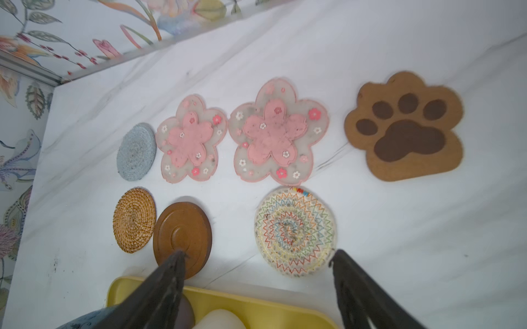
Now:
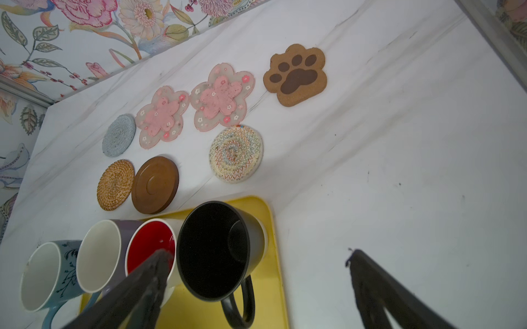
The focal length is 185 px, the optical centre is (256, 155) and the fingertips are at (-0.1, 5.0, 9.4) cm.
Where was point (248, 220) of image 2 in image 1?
out of view
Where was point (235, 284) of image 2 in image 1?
out of view
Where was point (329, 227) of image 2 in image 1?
out of view
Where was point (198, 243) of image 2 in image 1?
out of view
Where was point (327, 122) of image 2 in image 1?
[453, 229]
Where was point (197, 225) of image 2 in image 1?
out of view
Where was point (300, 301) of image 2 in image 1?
out of view
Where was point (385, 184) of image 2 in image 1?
out of view
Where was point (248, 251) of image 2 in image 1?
out of view
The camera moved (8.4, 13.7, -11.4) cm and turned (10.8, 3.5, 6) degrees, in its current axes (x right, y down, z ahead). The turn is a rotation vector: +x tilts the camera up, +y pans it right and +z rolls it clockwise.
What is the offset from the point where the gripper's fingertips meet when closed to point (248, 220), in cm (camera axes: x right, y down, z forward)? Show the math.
In image 1: out of view, so can't triangulate
Estimated depth ≈ 20.8 cm
Right of the camera ≈ -0.9 cm
Down from the camera ≈ 6.8 cm
From the fingertips = (right, down, depth) - fingertips = (-0.9, 6.8, 20.8) - (-0.1, 5.0, 9.4) = (-0.8, 1.8, 11.4) cm
Between the fingers? no
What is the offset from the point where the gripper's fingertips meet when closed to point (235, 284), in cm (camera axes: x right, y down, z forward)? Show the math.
In image 1: out of view, so can't triangulate
Estimated depth ≈ 17.4 cm
Right of the camera ≈ -2.0 cm
Down from the camera ≈ 11.4 cm
From the fingertips = (right, down, depth) - fingertips = (-2.0, 11.4, 17.4) - (-0.1, 5.0, 9.4) = (-1.9, 6.4, 8.0) cm
Between the fingers? no
